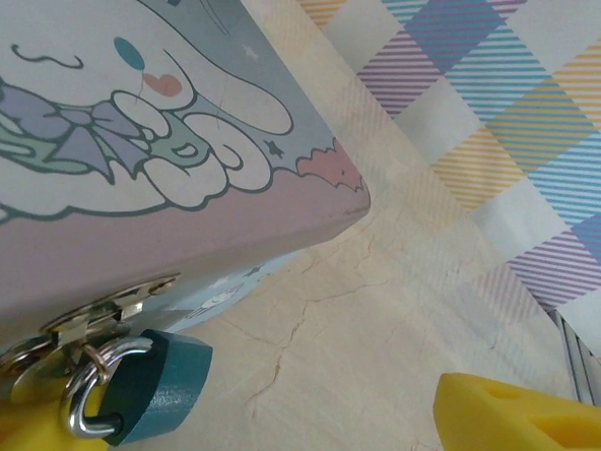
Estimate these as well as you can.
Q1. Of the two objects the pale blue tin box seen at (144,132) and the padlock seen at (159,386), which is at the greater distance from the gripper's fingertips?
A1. pale blue tin box

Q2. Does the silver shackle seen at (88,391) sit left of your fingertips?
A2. yes

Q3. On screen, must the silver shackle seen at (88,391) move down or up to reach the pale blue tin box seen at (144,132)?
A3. up

